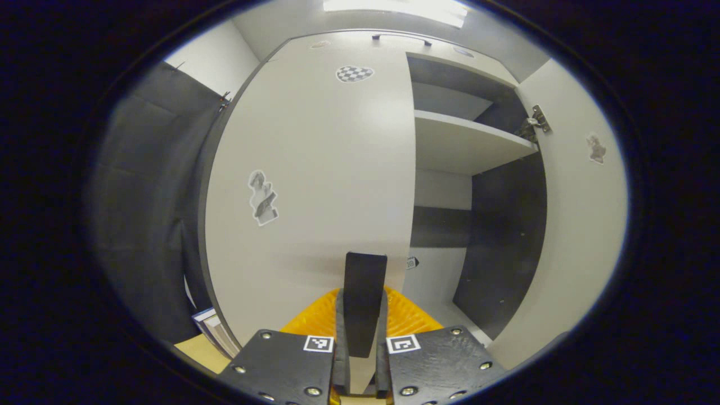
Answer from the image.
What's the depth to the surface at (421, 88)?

28.9 centimetres.

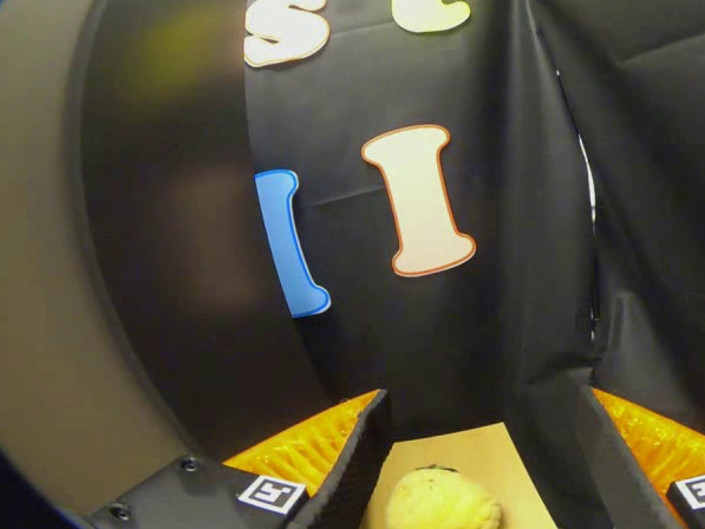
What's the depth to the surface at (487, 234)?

27.5 centimetres.

